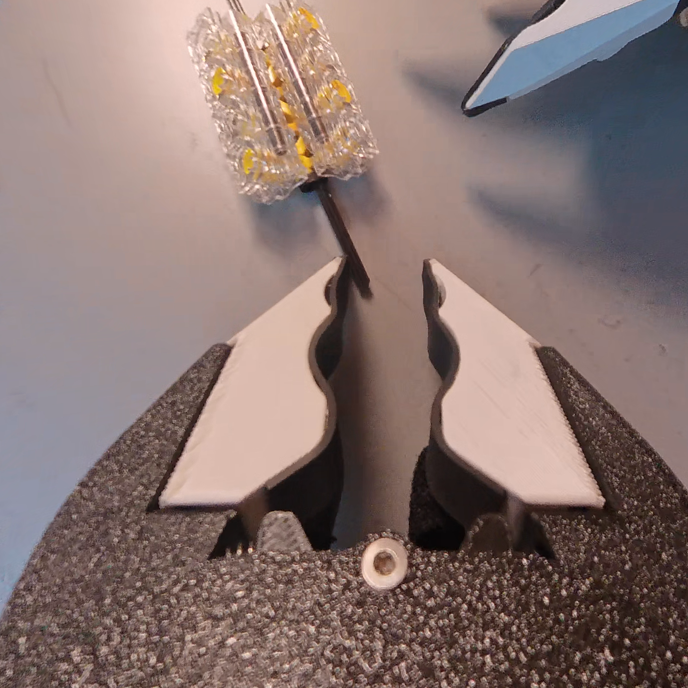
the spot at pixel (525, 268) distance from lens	156 mm
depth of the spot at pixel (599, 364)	152 mm
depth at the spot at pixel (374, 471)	147 mm
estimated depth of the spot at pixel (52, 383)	148 mm
